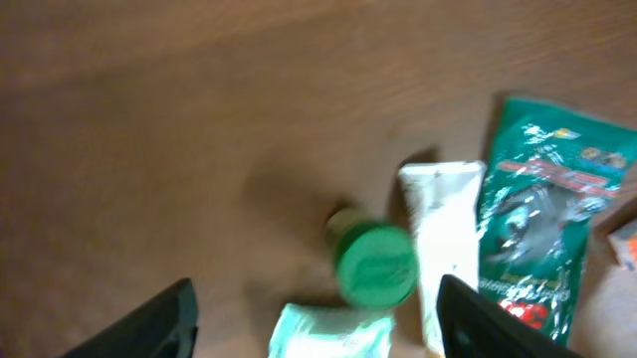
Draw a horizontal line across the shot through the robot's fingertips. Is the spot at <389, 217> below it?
No.
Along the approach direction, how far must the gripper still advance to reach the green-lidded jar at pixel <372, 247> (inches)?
5.0 inches.
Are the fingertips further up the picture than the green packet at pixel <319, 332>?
Yes.
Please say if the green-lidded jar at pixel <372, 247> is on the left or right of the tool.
Right.
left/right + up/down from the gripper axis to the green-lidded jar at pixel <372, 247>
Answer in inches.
1.6 inches to the right, 3.2 inches down.
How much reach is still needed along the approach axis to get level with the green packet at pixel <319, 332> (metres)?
0.134 metres.
